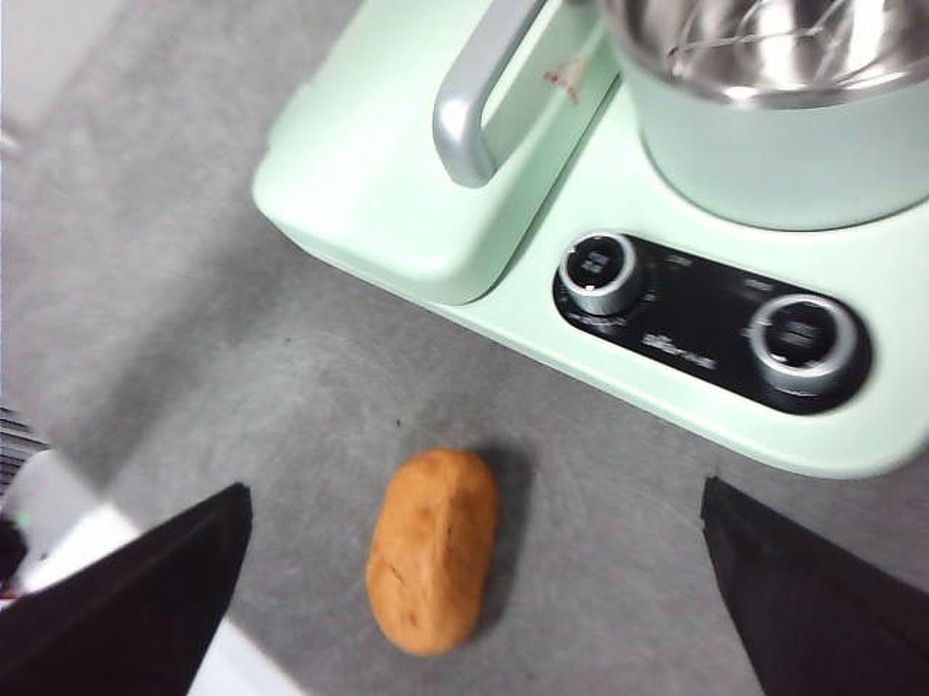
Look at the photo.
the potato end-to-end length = 9.1 centimetres
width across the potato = 5.7 centimetres
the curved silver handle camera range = 28.7 centimetres
